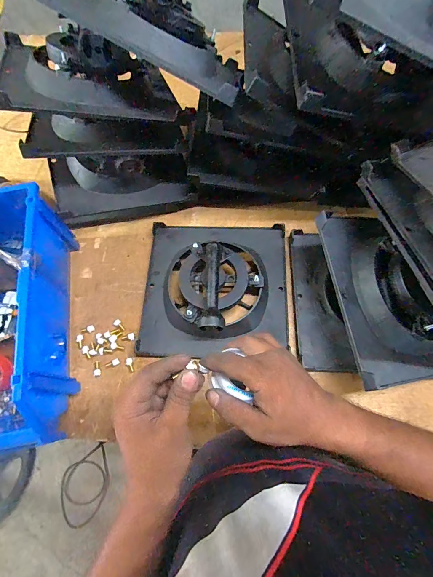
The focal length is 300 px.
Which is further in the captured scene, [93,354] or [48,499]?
[48,499]

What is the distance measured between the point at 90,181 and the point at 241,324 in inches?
17.30

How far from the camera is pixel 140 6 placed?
0.442m

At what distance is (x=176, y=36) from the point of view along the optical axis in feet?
1.523

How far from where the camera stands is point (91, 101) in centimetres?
49.3

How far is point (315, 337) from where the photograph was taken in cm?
57.7

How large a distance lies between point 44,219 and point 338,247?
0.553 m

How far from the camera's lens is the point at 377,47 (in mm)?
394

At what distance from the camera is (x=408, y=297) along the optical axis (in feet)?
1.537

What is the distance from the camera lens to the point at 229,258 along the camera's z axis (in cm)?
58.8

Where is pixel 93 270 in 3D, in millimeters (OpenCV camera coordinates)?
(-280, -41, 680)

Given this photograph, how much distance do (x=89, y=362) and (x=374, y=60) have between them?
0.683 m

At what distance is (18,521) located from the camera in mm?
1173

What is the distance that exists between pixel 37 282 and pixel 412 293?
62.5 cm

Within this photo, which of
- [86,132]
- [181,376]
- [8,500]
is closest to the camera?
[181,376]

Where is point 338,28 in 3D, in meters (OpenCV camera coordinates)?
(0.170, -0.362, 0.414)

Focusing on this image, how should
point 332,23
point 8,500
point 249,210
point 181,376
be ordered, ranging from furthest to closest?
point 8,500
point 249,210
point 332,23
point 181,376

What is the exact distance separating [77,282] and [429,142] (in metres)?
0.691

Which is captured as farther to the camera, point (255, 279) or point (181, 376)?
point (255, 279)

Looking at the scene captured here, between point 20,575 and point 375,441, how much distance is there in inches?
60.07

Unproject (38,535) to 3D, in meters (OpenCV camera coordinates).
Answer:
(-0.697, 0.971, 1.168)

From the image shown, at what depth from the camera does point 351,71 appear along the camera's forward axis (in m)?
0.434
